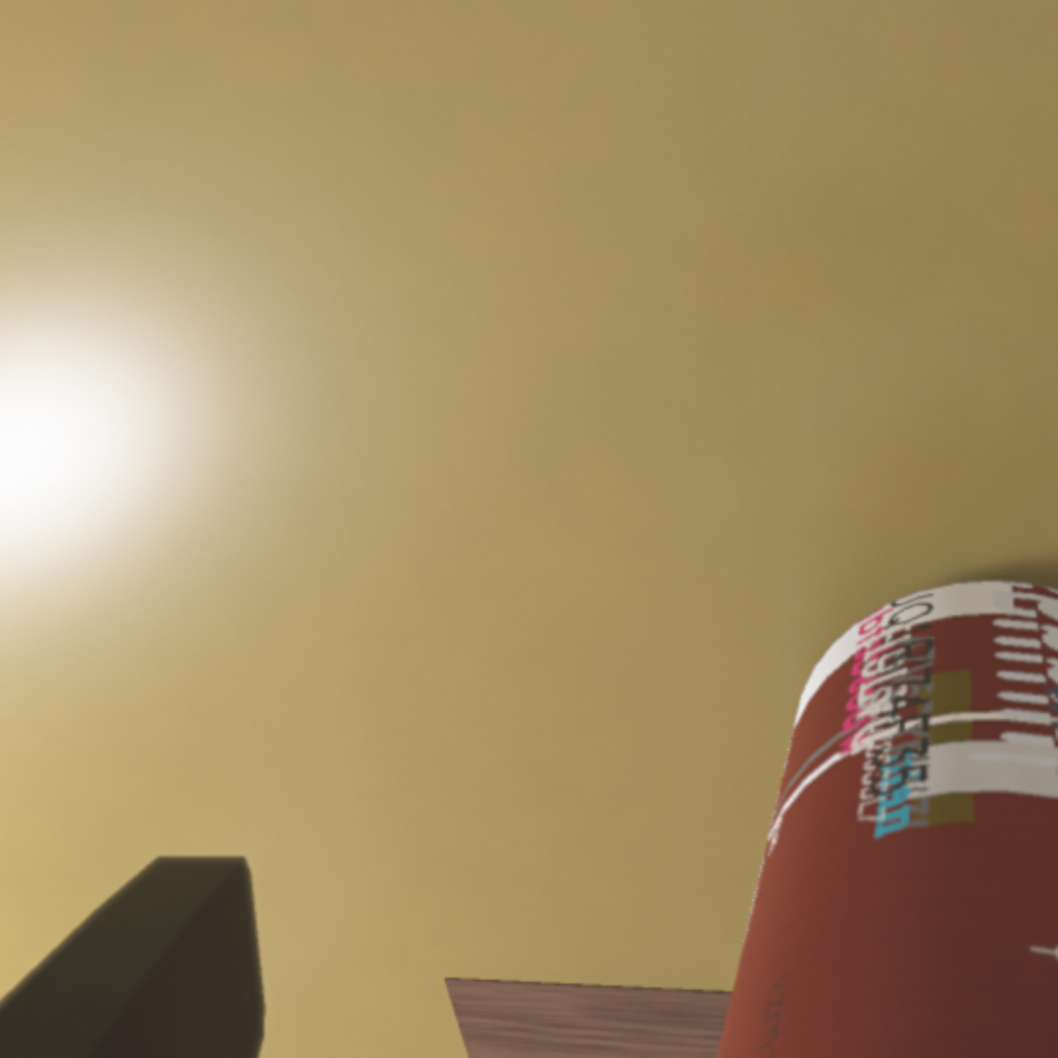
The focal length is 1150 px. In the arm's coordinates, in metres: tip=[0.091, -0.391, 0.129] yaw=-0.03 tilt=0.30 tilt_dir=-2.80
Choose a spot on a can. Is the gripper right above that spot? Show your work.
Can: at (986, 839)
Spot straight below the gripper: (841, 479)
Gap right in the picture ~ 0.022 m
Gap up in the picture ~ -0.013 m
Picture right, in the arm's axes = (cos(yaw), sin(yaw)) = (cos(-0.03), sin(-0.03)) = (1.000, -0.030)
Picture up, in the arm's axes = (-sin(yaw), cos(yaw)) = (0.030, 1.000)
Move = gap right * picture right + gap up * picture up = 0.022 * (1.000, -0.030) + (-0.013) * (0.030, 1.000) = (0.022, -0.014) m
Target = tip + move = (0.091, -0.391) + (0.022, -0.014) = (0.113, -0.405) m
Length of the move = sqrt(0.022**2 + (-0.014)**2) = 0.026 m
Lined up (within 0.02 m)? 0.026 >= 0.02, so no
